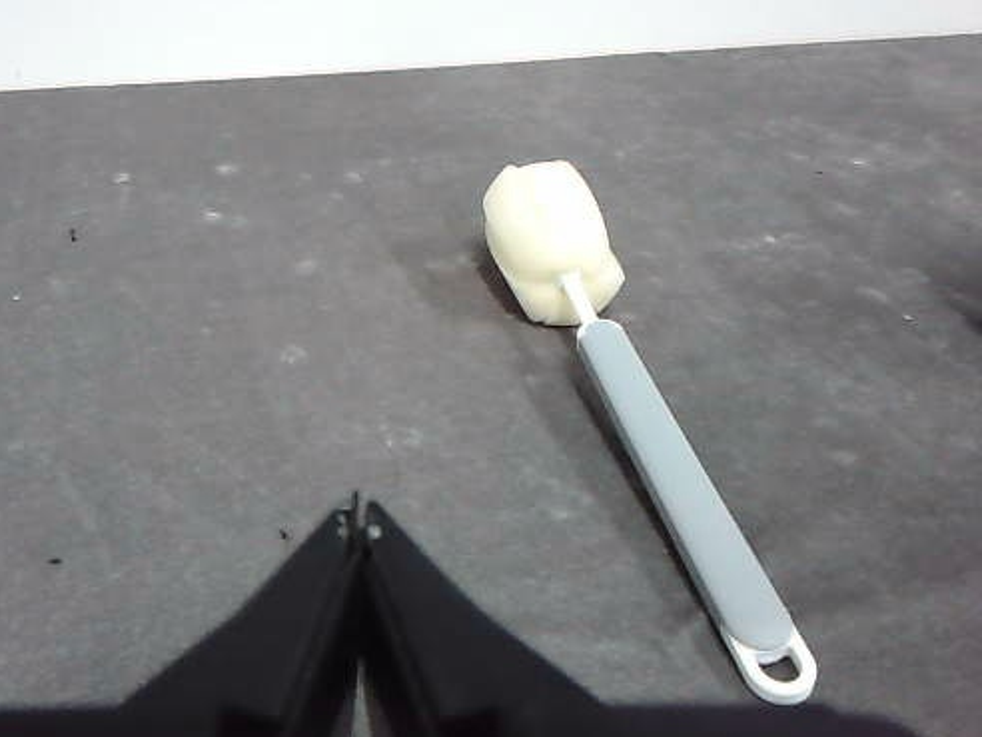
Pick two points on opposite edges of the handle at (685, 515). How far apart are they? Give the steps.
Actual span ≈ 1.9 cm
Opposite edges: (667, 526), (720, 497)
Apparent span = sqrt((720 - 667)^2 + (526 - 497)^2) = 60 px
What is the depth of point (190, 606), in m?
0.269
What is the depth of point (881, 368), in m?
0.385
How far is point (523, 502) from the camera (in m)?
0.309
